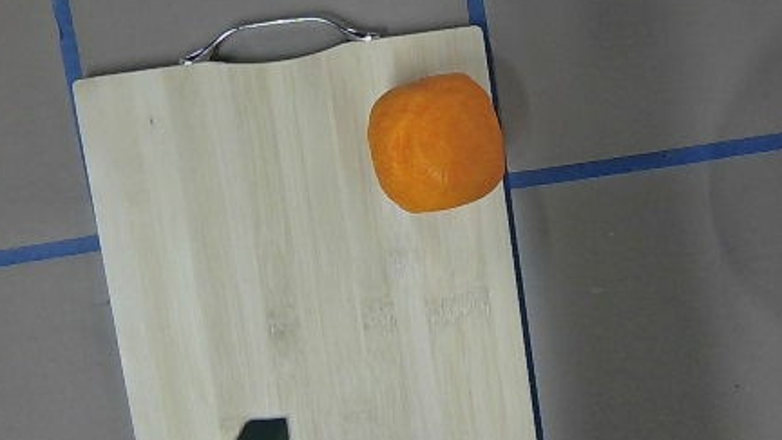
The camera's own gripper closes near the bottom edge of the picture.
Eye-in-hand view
Operator: From the tips of the fingers, how far is it to the wooden cutting board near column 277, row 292?
Options: 54.5 centimetres | 36.2 centimetres
Robot: 36.2 centimetres
Operator: how far left-right is the orange relative to the hand
Options: 3.3 centimetres to the left | 3.3 centimetres to the right
Robot: 3.3 centimetres to the left
Operator: Teleop check — nudging the hand 53 centimetres forward, would it still be short of the orange?
Options: No | Yes
Robot: No
